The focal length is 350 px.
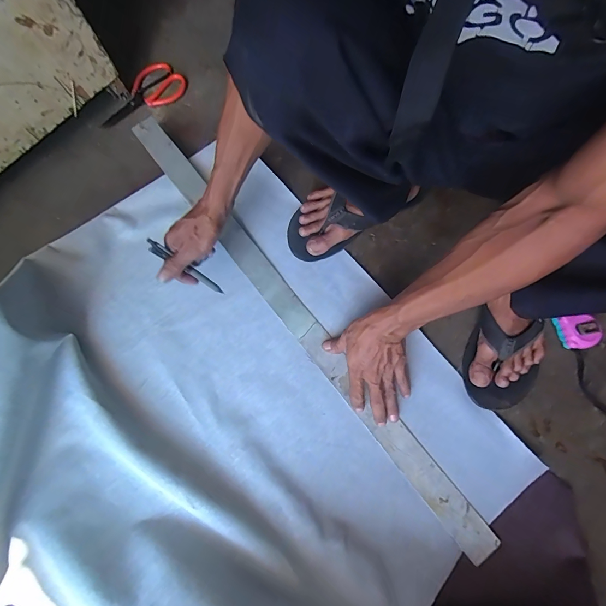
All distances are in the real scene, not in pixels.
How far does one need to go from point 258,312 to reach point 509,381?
0.41 metres

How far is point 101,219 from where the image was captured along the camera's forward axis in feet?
2.04

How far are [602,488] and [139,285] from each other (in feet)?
2.61

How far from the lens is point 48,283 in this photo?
51.6cm

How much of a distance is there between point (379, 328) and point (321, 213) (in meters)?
0.26

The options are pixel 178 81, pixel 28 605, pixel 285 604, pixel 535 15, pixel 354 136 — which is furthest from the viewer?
pixel 178 81

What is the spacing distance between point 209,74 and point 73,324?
567 millimetres

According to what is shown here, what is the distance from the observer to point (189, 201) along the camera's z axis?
2.120 ft

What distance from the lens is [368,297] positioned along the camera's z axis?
1.977ft

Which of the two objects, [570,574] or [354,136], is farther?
[570,574]

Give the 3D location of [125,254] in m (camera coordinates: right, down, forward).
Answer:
(-0.313, -0.085, 0.611)

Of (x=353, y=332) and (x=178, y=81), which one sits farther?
(x=178, y=81)

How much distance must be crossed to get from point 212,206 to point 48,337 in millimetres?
321

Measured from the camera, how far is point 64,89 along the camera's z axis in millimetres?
622

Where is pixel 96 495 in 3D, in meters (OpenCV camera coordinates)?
(-0.304, 0.284, 0.511)

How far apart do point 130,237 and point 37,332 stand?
8.36 inches

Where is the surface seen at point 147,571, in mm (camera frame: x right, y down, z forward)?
(-207, 356, 460)

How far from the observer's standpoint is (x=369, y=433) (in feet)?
1.78

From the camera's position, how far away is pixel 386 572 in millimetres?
453

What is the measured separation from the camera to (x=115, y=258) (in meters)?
0.60

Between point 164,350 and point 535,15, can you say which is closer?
point 535,15

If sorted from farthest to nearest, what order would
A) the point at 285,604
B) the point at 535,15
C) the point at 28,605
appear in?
the point at 28,605 → the point at 285,604 → the point at 535,15

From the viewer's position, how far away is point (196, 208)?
489 mm
